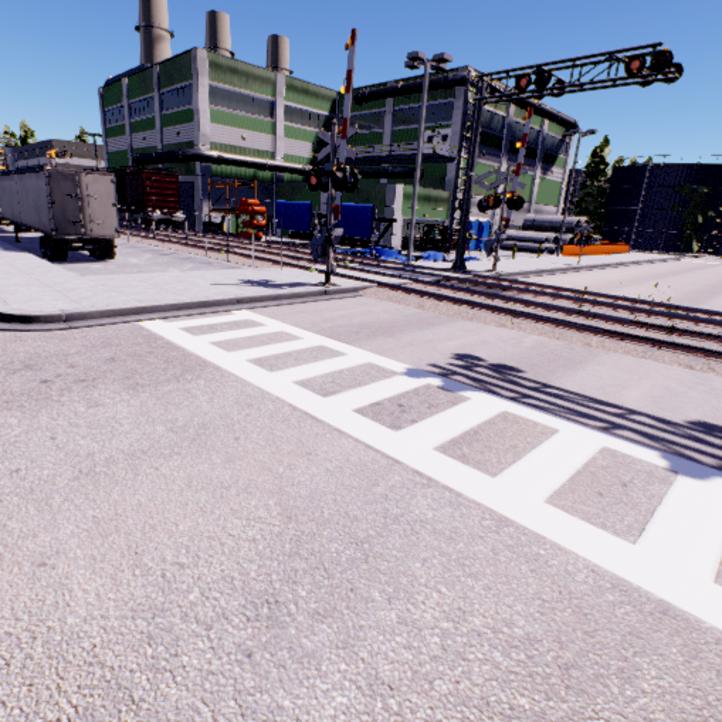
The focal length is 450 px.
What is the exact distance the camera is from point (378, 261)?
24.8 meters

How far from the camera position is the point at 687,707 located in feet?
9.09

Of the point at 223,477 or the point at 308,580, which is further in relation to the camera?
the point at 223,477

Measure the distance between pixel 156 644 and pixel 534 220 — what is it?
175 ft

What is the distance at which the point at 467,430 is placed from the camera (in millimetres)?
6143

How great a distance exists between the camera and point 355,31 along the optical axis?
12.8 metres

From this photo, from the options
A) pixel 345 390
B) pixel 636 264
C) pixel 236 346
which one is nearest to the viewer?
pixel 345 390

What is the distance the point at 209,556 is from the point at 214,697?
115cm

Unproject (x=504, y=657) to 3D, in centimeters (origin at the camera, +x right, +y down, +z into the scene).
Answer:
(93, 191, 300)

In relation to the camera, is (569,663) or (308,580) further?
(308,580)

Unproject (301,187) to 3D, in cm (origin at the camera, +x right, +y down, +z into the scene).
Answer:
(-576, -1672, 4324)

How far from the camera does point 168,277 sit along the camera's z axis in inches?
601

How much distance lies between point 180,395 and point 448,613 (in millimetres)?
4862

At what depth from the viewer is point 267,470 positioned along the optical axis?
490cm

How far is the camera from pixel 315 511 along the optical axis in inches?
169

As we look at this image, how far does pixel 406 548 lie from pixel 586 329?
985 cm

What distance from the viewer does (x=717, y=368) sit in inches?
378

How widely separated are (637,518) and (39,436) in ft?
21.4

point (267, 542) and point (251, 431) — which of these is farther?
point (251, 431)

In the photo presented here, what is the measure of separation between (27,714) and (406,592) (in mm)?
2354

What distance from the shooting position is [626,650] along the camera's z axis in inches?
122

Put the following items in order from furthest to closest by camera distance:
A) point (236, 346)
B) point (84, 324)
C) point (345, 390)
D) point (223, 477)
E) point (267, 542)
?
point (84, 324)
point (236, 346)
point (345, 390)
point (223, 477)
point (267, 542)

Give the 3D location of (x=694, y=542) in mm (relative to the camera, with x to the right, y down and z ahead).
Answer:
(3053, 1657, 4229)
